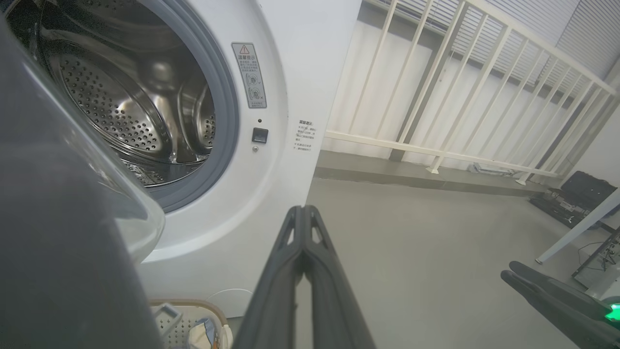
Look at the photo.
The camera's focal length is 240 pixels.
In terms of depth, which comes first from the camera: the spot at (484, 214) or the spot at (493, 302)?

the spot at (493, 302)

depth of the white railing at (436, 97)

1.29 metres

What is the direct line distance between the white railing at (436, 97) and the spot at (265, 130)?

1.27 metres

